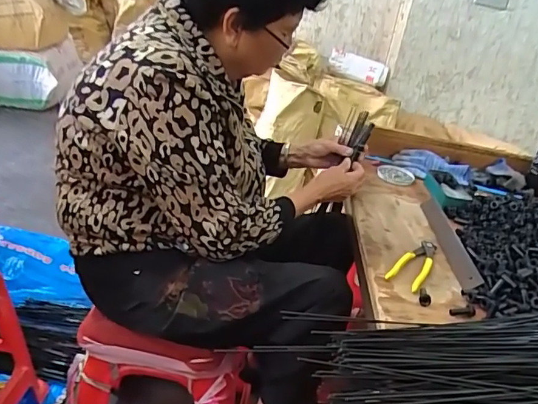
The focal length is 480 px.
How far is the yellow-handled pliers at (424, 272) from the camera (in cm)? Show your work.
Edges: (436, 247), (410, 289)
True size across the line of sight ≈ 8.5 cm
Size in pixels = √((436 − 410)² + (289 − 247)²) = 49 px
Distance from the camera = focal length × true size ÷ size in pixels = 480 × 8.5 ÷ 49 = 83.3 cm
